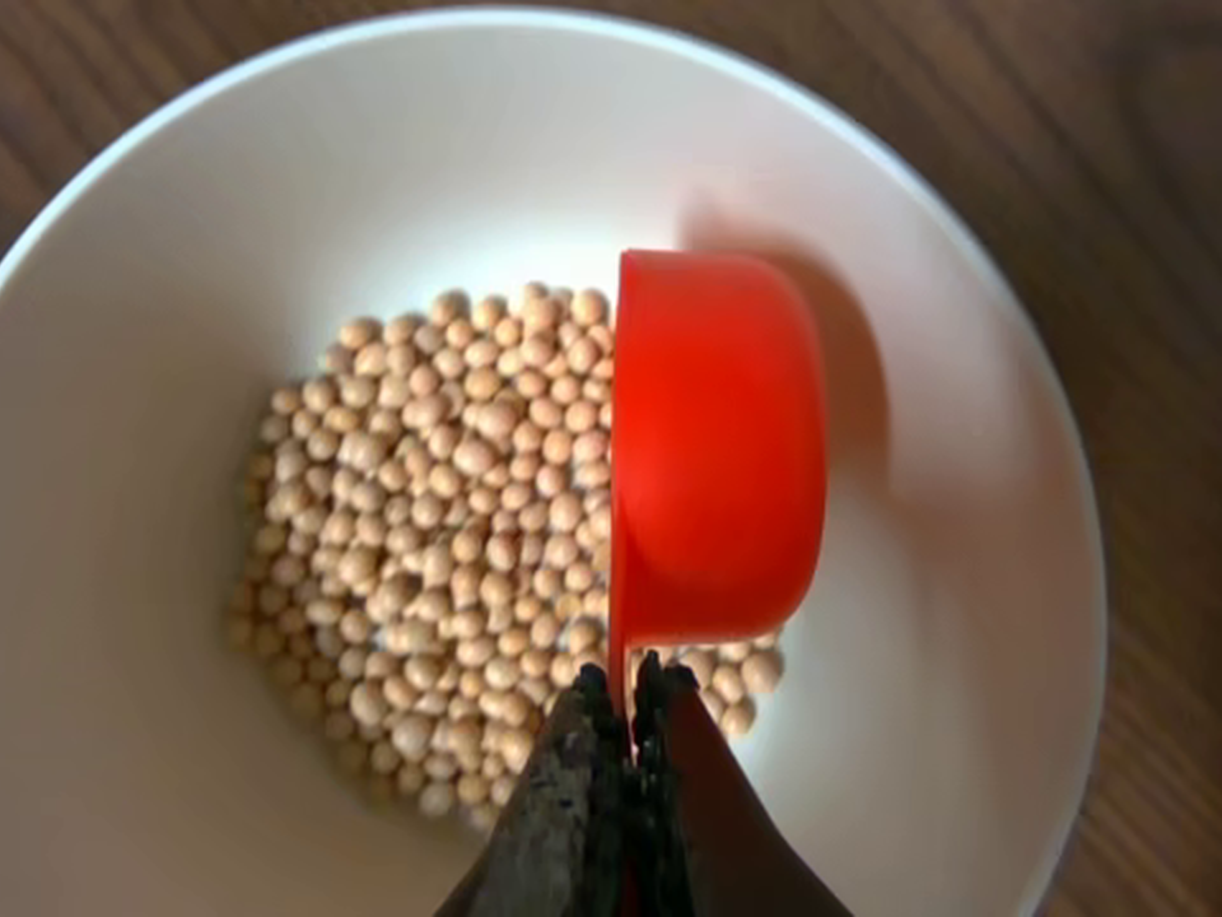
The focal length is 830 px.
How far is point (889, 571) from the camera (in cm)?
15.6
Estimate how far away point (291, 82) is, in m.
0.117
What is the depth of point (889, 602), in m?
0.155
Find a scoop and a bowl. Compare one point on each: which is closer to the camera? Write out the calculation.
Scoop: at (721, 393), depth ≈ 10.1 cm
Bowl: at (472, 149), depth ≈ 13.9 cm
Depths: 10.1 < 13.9
Closer to the camera: scoop
